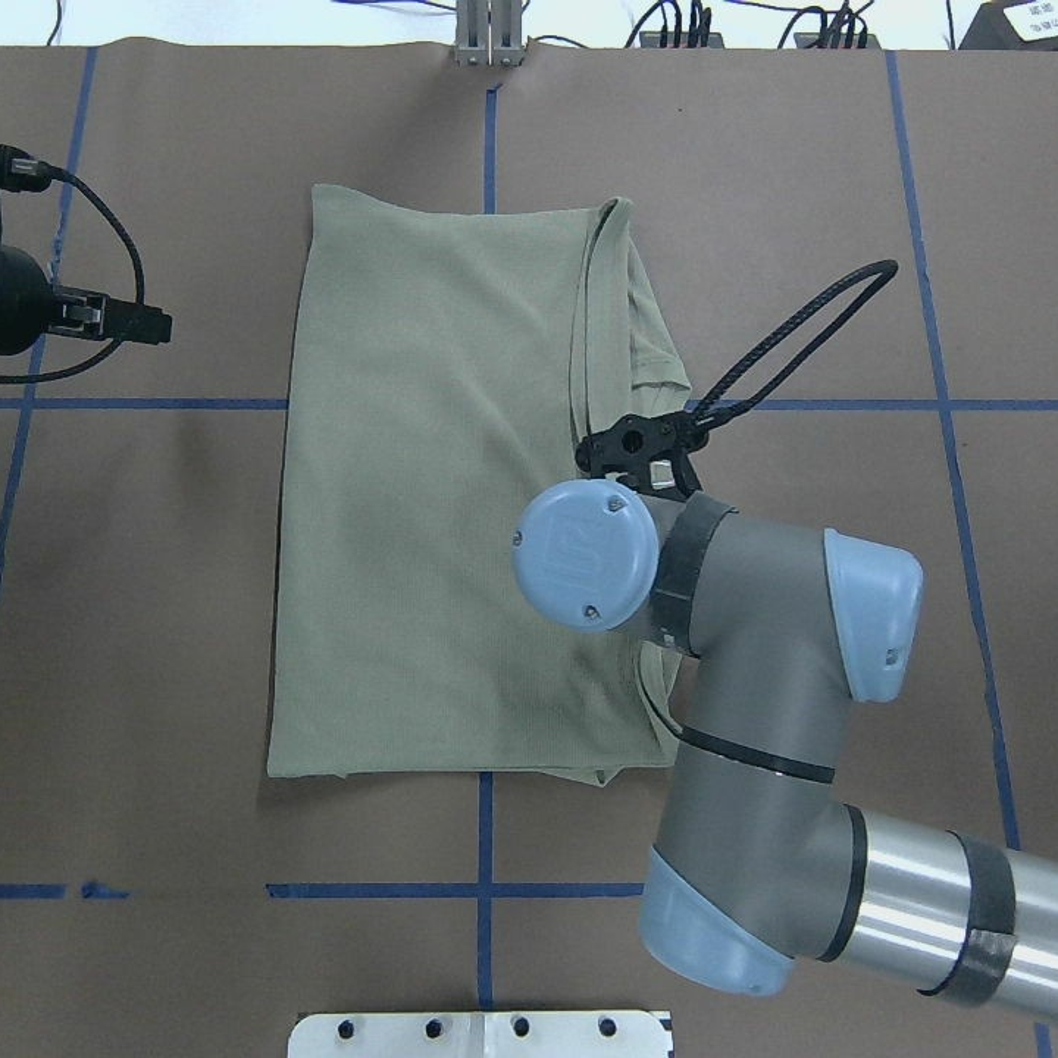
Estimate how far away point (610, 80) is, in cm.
102.8
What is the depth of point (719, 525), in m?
0.51
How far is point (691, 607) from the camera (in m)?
0.50
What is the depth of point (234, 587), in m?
0.84
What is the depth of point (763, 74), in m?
1.03
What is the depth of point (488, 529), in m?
0.85
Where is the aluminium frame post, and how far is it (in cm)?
(488, 33), 99.1 cm
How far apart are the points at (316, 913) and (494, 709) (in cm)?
19.6
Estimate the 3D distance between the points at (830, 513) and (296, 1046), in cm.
58.1
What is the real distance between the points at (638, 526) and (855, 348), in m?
0.52
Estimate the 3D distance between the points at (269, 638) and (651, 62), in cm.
68.4
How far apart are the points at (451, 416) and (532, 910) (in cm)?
40.4
